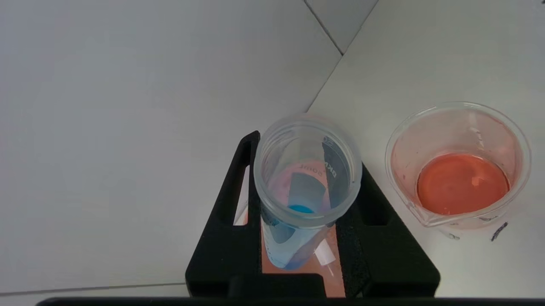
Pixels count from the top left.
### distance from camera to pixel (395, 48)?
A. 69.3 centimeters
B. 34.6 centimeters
B

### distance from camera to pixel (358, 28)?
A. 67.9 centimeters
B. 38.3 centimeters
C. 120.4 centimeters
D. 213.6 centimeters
B

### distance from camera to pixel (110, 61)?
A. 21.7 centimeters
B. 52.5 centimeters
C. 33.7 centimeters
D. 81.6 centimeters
A

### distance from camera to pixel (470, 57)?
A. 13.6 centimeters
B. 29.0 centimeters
B

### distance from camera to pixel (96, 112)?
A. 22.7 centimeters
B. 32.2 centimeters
A

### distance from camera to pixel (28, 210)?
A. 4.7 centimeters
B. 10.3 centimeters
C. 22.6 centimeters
C

